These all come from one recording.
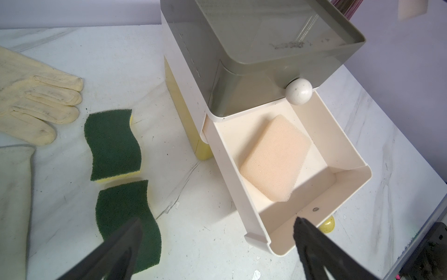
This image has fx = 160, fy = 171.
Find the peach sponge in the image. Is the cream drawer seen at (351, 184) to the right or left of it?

Right

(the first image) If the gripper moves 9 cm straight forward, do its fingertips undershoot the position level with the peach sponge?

Yes

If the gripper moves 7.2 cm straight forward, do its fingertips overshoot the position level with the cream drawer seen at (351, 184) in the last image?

No

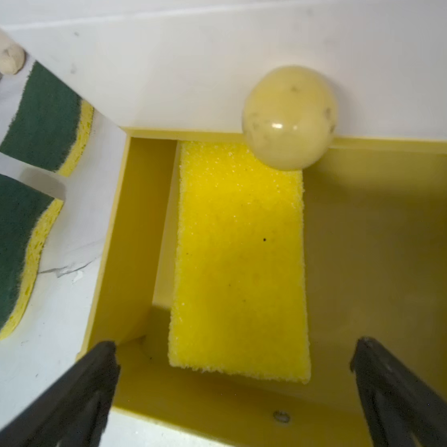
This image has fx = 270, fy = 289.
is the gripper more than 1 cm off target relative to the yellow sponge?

Yes

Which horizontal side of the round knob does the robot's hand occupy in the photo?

Left

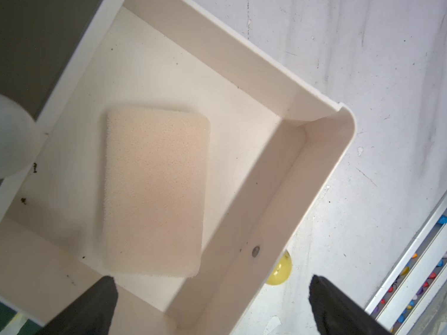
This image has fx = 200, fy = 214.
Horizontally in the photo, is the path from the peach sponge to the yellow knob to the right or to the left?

Right

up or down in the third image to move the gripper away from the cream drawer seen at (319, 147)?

Down

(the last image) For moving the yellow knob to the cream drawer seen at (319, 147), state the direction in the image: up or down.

Up

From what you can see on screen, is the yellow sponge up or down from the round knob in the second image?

Down

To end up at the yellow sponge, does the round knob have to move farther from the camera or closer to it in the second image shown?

Farther

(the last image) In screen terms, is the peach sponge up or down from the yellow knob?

Up

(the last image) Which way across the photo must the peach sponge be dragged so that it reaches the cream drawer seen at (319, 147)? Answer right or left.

Right

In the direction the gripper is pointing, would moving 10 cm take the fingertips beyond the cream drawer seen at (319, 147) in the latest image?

Yes

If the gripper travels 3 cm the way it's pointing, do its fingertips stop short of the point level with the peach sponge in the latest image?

Yes

